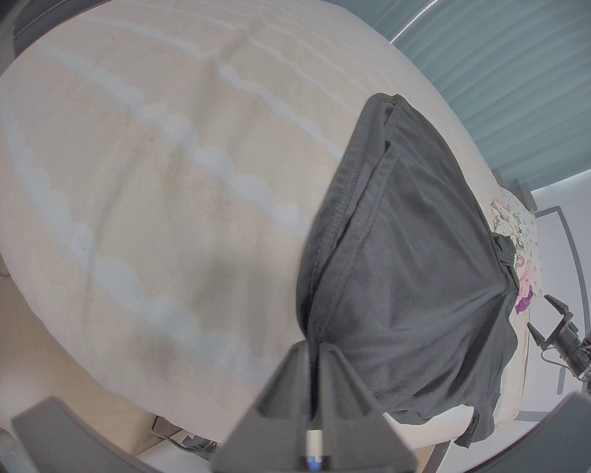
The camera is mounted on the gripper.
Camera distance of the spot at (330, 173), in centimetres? 13.3 cm.
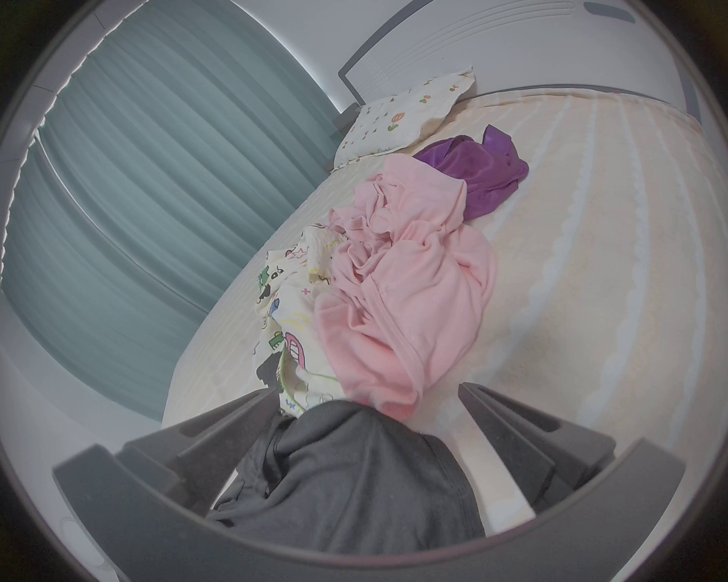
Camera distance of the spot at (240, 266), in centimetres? 124.3 cm.
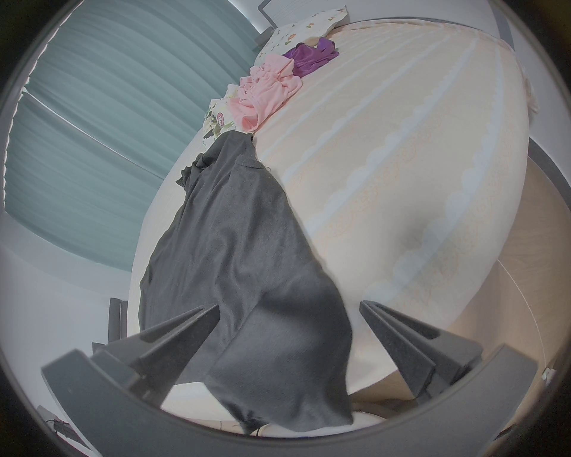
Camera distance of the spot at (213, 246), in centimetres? 18.8 cm.
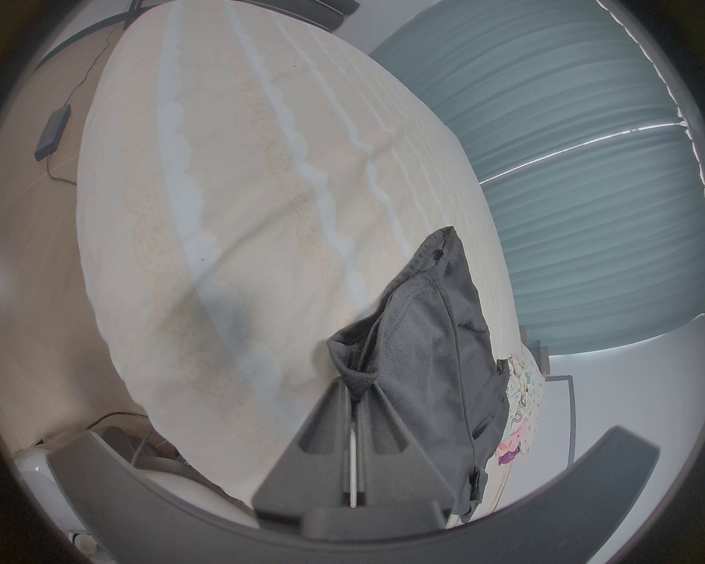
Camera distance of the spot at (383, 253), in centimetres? 15.2 cm.
